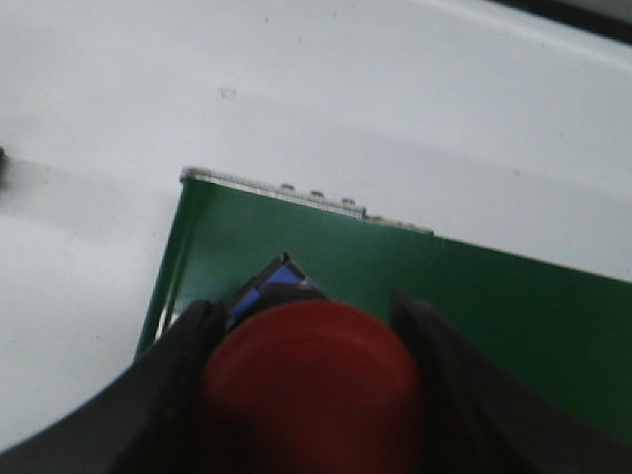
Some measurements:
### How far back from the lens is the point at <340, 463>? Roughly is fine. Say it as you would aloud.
Nine centimetres.

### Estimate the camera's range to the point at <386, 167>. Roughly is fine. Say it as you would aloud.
Thirty-three centimetres.

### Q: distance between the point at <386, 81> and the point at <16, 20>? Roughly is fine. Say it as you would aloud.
Twenty-one centimetres.

